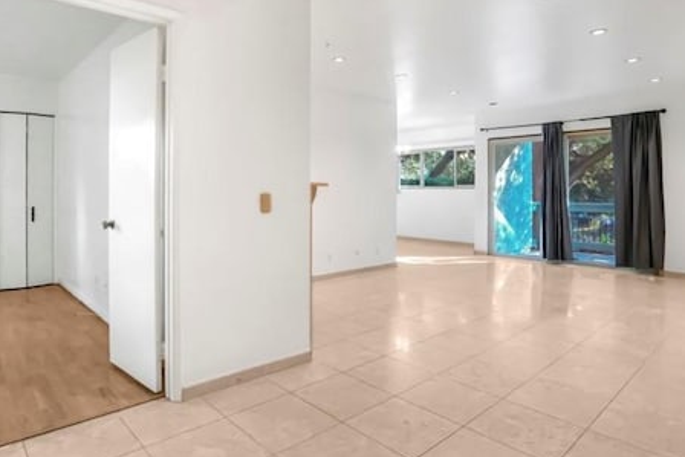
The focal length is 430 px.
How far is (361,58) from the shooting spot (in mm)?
4667

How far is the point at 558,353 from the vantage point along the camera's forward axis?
347cm

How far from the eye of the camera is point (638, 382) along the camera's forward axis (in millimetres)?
3000

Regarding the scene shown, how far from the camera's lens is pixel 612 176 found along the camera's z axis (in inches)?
284

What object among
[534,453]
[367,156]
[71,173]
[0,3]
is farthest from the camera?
[367,156]

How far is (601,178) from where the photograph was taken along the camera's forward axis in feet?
24.4

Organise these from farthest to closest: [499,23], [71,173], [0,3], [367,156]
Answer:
[367,156] > [71,173] > [499,23] > [0,3]

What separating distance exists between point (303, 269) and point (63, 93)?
4271mm

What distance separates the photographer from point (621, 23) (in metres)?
3.73

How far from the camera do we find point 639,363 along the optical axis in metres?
3.34

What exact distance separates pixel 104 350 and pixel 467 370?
2.71 meters

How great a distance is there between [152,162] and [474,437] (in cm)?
233

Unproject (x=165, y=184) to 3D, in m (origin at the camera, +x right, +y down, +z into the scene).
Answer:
(-1.07, -0.27, 2.52)

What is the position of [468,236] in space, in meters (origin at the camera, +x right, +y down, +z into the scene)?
(2.70, 0.12, 9.64)

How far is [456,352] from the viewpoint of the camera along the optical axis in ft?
11.3

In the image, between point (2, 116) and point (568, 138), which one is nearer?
point (2, 116)

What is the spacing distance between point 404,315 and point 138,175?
2846mm

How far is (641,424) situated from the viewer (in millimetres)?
2496

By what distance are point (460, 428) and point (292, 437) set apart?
2.84ft

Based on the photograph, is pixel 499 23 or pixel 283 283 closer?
pixel 283 283

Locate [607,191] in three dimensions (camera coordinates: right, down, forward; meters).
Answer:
(4.33, -0.64, 7.37)

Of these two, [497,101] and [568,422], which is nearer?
[568,422]

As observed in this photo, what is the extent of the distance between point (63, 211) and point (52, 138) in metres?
1.05
